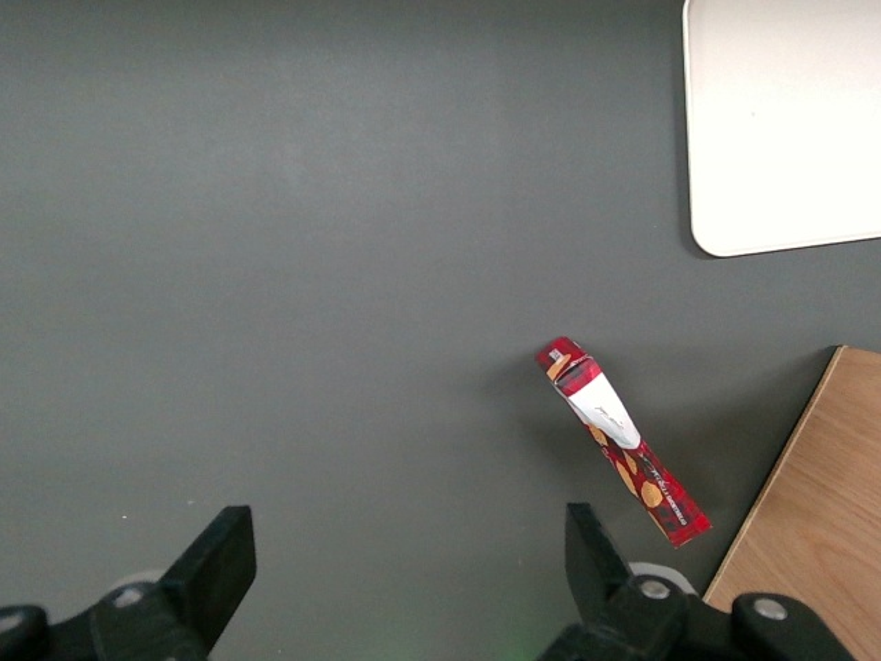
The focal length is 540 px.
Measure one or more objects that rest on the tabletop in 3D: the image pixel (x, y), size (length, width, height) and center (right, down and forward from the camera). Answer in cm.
- red snack box: [574, 373]; [21.7, 4.3, 10.5]; [17.5, 10.3, 53.1] cm

